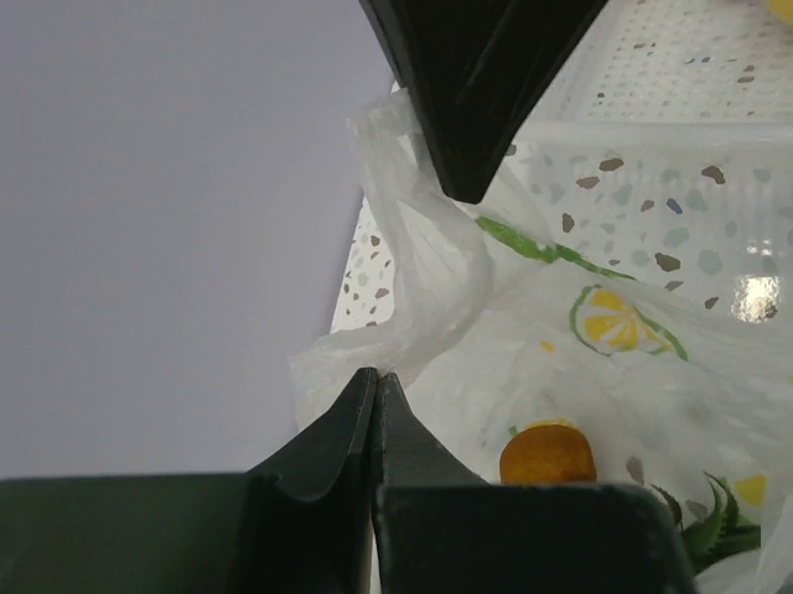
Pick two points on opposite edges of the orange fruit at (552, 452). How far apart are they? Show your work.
Real size ≈ 6.4 cm
Endpoints: (501, 455), (591, 451)
Size in pixels = √((591 − 501)² + (455 − 451)²) = 90 px
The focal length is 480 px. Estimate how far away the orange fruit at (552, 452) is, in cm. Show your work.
Depth = focal length × real size / size in pixels = 480 × 6.4 / 90 = 34.1 cm
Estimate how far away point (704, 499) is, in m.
0.033
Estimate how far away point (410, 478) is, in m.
0.073
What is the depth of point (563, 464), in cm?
32.9
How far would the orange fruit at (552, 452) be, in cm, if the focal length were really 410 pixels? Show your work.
Depth = focal length × real size / size in pixels = 410 × 6.4 / 90 = 29.2 cm
